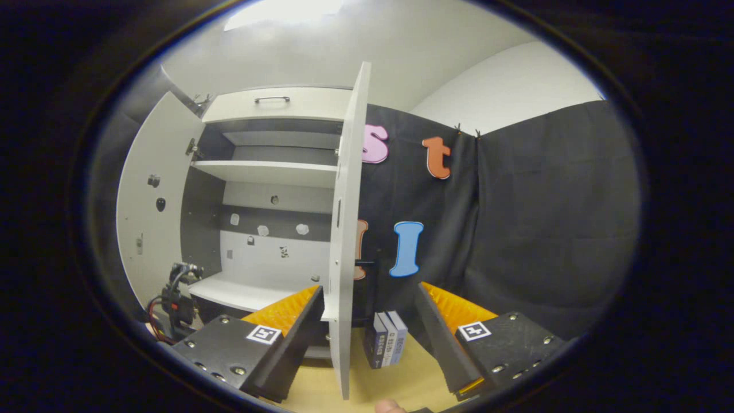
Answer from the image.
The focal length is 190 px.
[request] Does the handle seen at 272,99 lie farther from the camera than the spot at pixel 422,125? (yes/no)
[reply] no
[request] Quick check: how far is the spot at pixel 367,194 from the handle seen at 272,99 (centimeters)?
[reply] It comes to 58.7 cm.
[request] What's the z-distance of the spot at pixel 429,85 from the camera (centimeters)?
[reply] Maybe 135.8 cm.
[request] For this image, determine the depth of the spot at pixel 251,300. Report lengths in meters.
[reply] The camera is 0.424 m from the spot at pixel 251,300.
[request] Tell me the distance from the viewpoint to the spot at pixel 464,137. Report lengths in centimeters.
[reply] I'd estimate 89.2 cm.
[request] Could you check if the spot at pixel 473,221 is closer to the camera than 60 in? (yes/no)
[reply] yes
